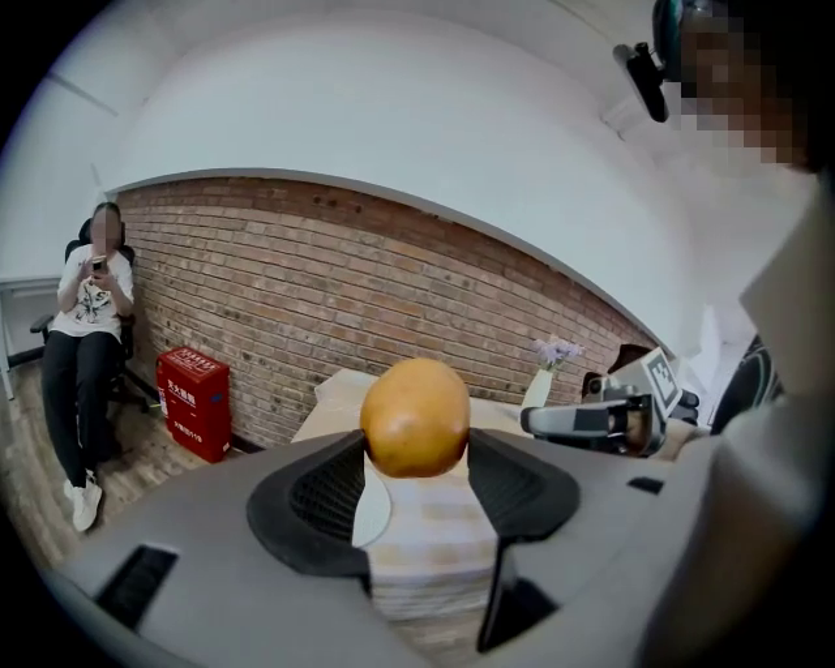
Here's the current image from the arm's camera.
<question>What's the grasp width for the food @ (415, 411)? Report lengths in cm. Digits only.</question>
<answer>5.7</answer>
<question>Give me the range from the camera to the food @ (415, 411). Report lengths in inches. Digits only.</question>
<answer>3.7</answer>
